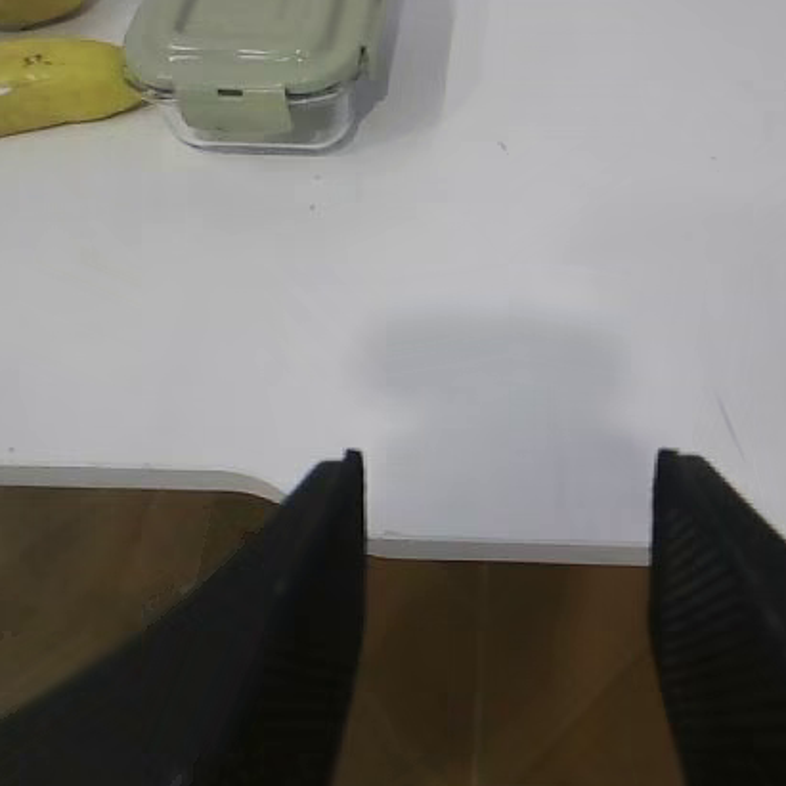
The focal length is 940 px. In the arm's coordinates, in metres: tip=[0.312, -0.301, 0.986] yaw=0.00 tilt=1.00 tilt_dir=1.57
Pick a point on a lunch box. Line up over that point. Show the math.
Lunch box: pixel (262, 14)
Going straight down, the gripper lands at: (490, 755)
Error right in the picture ≈ -0.094 m
Error up in the picture ≈ 0.279 m
Picture right, in the arm's axes = (cos(yaw), sin(yaw)) = (cos(0.00), sin(0.00)) = (1.000, 0.000)
Picture up, in the arm's axes = (-sin(yaw), cos(yaw)) = (0.000, 1.000)
Move = error right × picture right + error up × picture up = -0.094 × (1.000, 0.000) + 0.279 × (0.000, 1.000) = (-0.094, 0.279) m
Goal = tip + move = (0.312, -0.301) + (-0.094, 0.279) = (0.218, -0.022) m
Length of the move = √((-0.094)² + 0.279²) = 0.294 m
Lined up before moving (within 0.02 m)? 0.294 ≥ 0.02, so no
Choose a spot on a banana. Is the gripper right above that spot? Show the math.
Banana: pixel (2, 92)
Going straight down, the gripper lands at: (490, 755)
Error right in the picture ≈ -0.218 m
Error up in the picture ≈ 0.277 m
Picture right, in the arm's axes = (cos(yaw), sin(yaw)) = (cos(0.00), sin(0.00)) = (1.000, 0.000)
Picture up, in the arm's axes = (-sin(yaw), cos(yaw)) = (0.000, 1.000)
Move = error right × picture right + error up × picture up = -0.218 × (1.000, 0.000) + 0.277 × (0.000, 1.000) = (-0.218, 0.277) m
Goal = tip + move = (0.312, -0.301) + (-0.218, 0.277) = (0.094, -0.024) m
Length of the move = √((-0.218)² + 0.277²) = 0.352 m
Lined up (within 0.02 m)? 0.352 ≥ 0.02, so no
